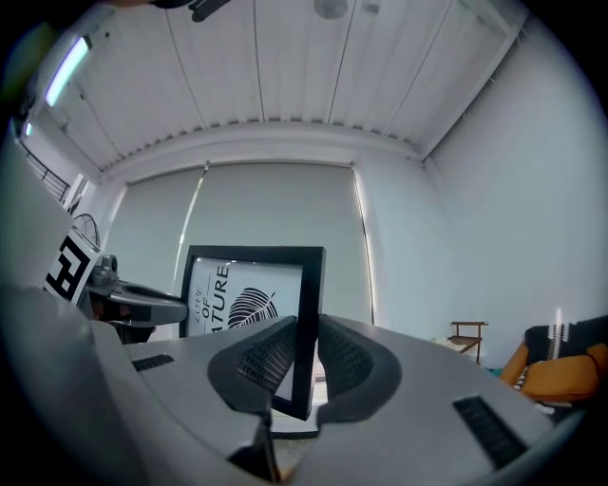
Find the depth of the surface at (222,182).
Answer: Depth: 152.6 cm.
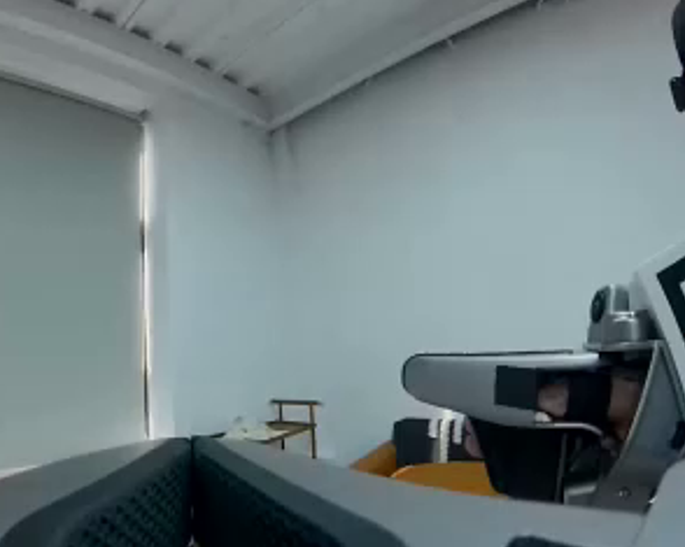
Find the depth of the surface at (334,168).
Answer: Depth: 281.1 cm.
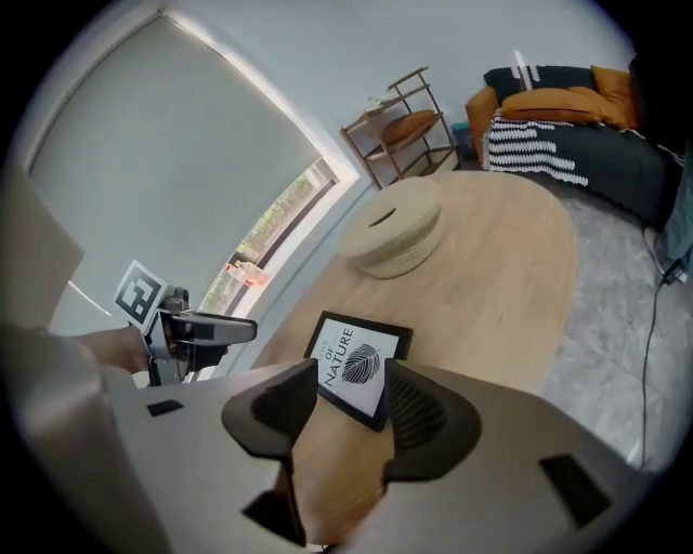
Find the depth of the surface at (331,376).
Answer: Depth: 28.2 cm.
